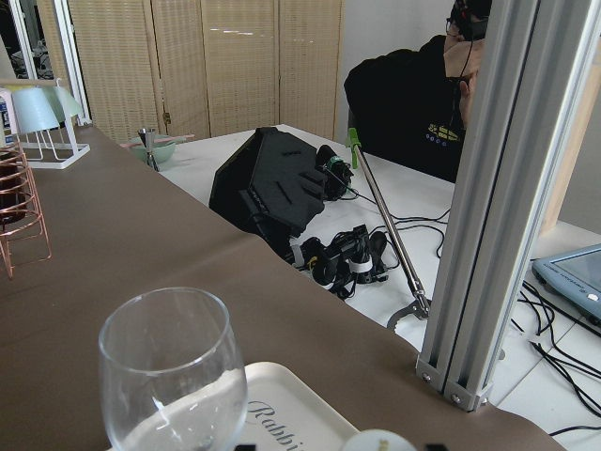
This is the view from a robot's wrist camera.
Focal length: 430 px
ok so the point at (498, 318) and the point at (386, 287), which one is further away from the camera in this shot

point at (386, 287)

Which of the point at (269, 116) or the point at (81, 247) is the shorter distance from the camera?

point at (81, 247)

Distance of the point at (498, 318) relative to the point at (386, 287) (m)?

0.400

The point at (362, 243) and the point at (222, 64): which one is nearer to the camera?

point at (362, 243)

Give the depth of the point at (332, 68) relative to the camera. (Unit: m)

2.428

